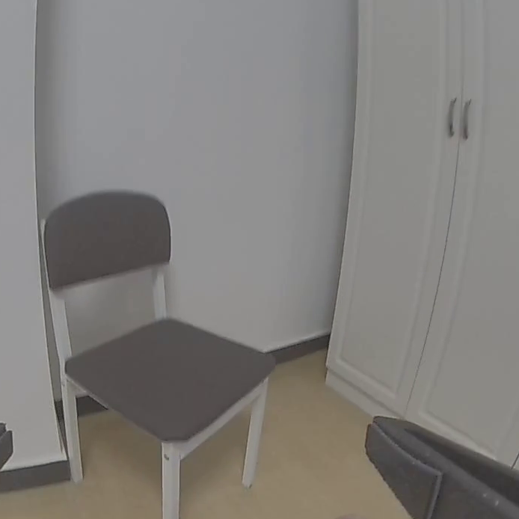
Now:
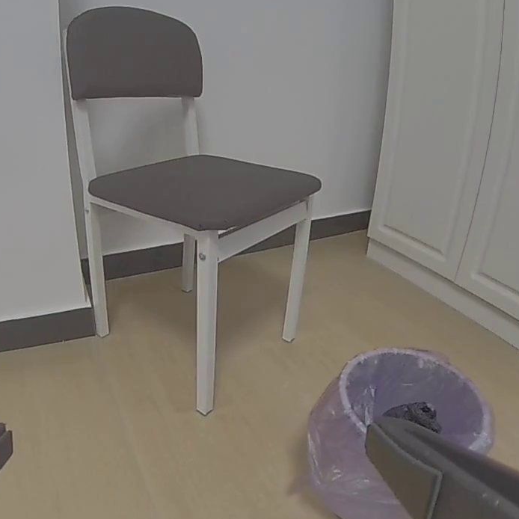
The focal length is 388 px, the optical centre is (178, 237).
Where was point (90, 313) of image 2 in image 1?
[66, 464]
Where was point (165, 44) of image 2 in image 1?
[137, 225]
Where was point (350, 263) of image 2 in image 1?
[309, 390]
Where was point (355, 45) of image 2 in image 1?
[317, 185]
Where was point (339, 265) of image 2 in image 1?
[298, 391]
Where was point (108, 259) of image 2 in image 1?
[81, 403]
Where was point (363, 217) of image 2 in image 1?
[322, 342]
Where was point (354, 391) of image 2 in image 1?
out of view
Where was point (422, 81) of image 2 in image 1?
[378, 233]
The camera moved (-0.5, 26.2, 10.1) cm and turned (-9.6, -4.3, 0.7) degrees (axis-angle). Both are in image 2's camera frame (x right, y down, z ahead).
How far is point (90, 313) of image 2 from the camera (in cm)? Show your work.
In image 1: (66, 464)
Lens distortion: too large to triangulate
Estimated depth ~ 97.6 cm
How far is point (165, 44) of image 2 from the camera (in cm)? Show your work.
In image 1: (137, 225)
Lens distortion: too large to triangulate
Estimated depth ~ 87.0 cm
